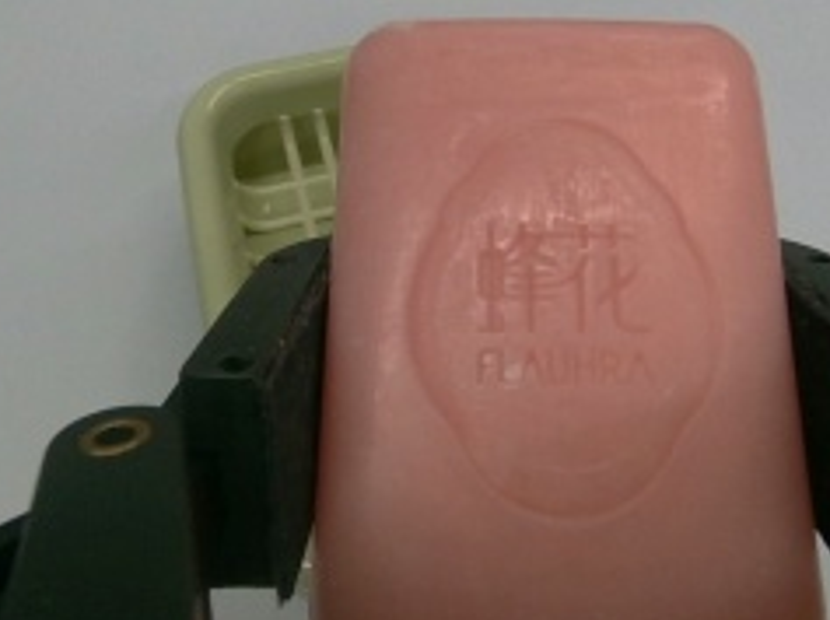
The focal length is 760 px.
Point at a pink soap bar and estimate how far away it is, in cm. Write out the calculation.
Position in the image: (569, 520)
Endpoints: (330, 345), (786, 345)
Span in the image = 786 − 330 = 456 px
Real span ≈ 4.8 cm
Distance from the camera = focal length × real span ÷ span in the image = 760 × 4.8 ÷ 456 = 8.0 cm
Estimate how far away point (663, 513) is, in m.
0.074
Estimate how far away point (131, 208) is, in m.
0.201
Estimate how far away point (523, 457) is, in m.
0.075
